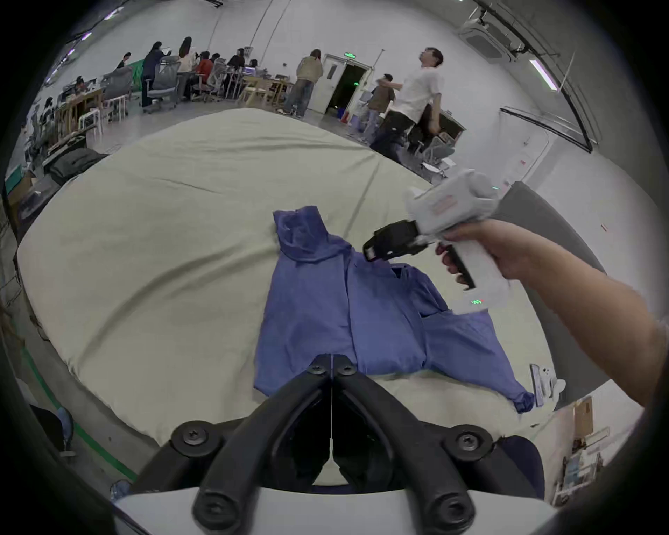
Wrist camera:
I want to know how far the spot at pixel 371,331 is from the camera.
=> The spot at pixel 371,331 lies at roughly 258 mm from the camera.
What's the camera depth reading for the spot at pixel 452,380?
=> The distance between the lens and the spot at pixel 452,380 is 265 mm.
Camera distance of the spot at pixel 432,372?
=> Along the camera's viewing axis, the spot at pixel 432,372 is 263 mm out.
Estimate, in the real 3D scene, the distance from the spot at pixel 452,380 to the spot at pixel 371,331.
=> Going straight from the spot at pixel 452,380 to the spot at pixel 371,331 covers 185 mm.
